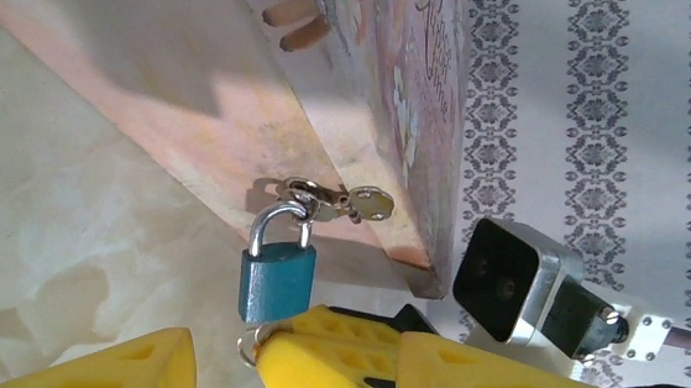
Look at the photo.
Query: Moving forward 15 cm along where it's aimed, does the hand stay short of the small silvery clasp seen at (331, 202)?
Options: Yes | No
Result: No
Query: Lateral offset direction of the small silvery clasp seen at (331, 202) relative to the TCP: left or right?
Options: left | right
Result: right
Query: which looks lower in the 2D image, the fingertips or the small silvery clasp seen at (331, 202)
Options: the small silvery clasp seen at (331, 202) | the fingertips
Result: the fingertips
